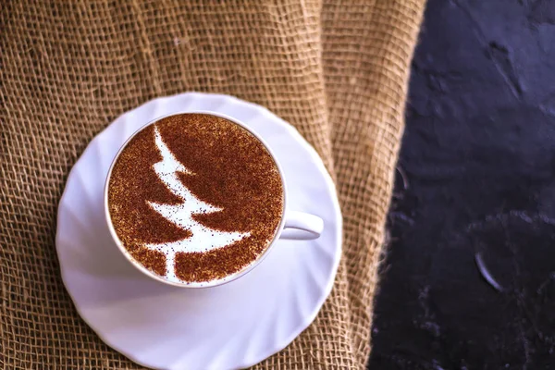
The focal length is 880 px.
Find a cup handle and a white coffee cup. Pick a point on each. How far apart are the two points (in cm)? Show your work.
Cup handle: pixel (302, 227), depth ≈ 44.0 cm
White coffee cup: pixel (285, 228), depth ≈ 44.4 cm
Gap in the image plane ≈ 0.8 cm
Depth gap = 44.4 - 44.0 = 0.4 cm
Total distance = √(gap in the image plane² + depth gap²) = √(0.8² + 0.4²) = 0.9 cm
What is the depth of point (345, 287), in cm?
50.7
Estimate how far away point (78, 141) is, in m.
0.499
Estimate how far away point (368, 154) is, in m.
0.525
